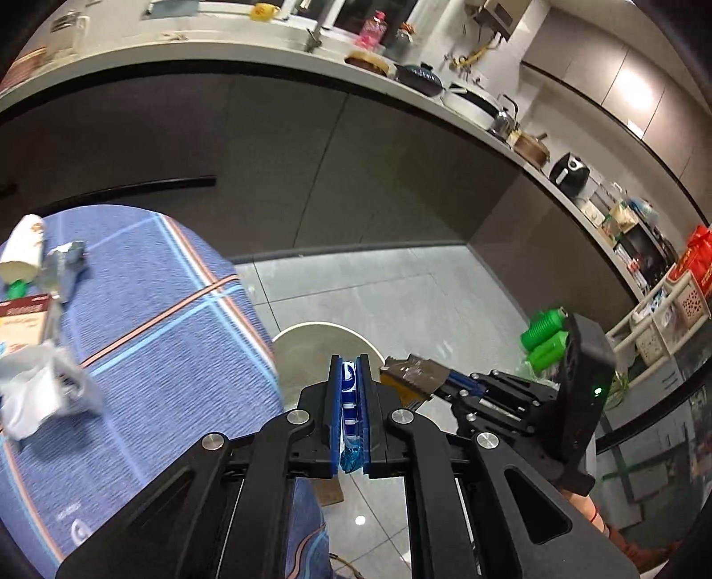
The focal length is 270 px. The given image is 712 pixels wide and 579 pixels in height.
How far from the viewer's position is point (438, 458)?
0.203ft

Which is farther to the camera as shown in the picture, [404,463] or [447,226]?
[447,226]

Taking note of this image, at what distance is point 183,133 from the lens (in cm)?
51.4

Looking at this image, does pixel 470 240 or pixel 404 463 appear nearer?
pixel 404 463

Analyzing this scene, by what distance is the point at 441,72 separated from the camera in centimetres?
115.1

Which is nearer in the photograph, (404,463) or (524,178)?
(404,463)

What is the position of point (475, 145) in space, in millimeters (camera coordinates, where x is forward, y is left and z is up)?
(1045, -592, 721)

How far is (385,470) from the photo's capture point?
67 millimetres

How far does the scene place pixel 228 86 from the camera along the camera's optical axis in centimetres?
47.4

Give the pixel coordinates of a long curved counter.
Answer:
(276, 63)

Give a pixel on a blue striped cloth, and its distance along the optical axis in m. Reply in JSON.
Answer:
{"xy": [147, 321], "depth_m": 0.212}

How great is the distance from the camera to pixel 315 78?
559mm

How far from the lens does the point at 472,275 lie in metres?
1.642

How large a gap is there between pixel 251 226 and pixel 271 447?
3.116ft

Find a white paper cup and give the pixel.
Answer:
[22,250]

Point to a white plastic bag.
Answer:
(36, 392)

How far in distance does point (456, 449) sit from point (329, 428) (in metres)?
0.041

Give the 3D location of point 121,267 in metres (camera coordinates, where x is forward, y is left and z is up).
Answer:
(0.230, 0.260, 0.035)

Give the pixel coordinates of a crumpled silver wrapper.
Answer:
(65, 263)

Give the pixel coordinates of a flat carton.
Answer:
(25,321)

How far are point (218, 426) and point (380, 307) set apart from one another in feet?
3.306

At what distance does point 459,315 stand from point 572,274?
0.814 metres

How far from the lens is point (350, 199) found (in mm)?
1026
